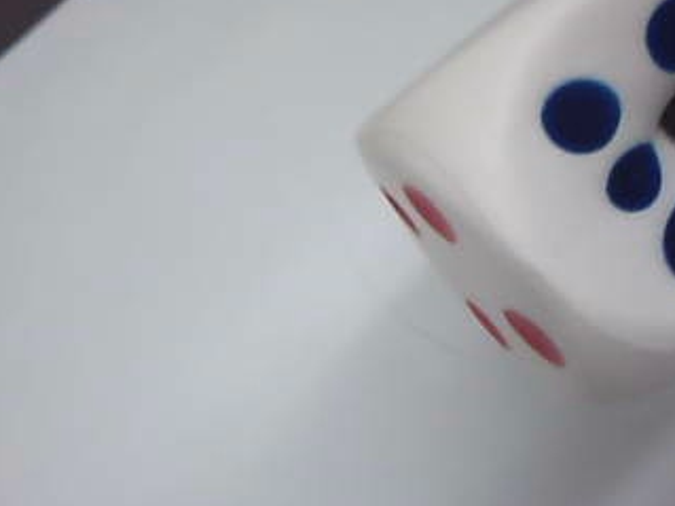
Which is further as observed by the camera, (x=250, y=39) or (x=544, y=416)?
(x=250, y=39)

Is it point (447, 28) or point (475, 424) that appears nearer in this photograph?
point (475, 424)

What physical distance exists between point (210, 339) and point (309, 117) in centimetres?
10.0

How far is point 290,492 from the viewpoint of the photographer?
332 mm

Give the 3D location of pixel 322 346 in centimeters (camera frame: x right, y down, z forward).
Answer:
(-0.5, 3.4, 35.1)

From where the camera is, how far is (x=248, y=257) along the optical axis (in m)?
0.369

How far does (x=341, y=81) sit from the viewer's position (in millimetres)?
394

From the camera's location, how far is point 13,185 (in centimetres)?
39.6

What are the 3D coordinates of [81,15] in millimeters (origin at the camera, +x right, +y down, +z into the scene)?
(-113, -104, 423)

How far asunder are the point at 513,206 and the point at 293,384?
213 millimetres

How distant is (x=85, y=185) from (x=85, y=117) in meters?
0.032

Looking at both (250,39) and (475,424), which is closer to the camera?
(475,424)

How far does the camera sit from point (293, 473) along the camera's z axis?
335 mm

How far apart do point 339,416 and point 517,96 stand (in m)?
0.211

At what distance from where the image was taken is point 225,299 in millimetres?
364

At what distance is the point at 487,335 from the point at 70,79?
0.209 meters

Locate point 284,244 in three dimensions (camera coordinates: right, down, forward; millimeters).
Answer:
(-20, -3, 369)

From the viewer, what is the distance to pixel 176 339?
0.360 m

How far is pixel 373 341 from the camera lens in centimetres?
34.9

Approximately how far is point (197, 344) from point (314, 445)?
0.194 ft

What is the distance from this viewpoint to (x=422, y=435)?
0.333 m
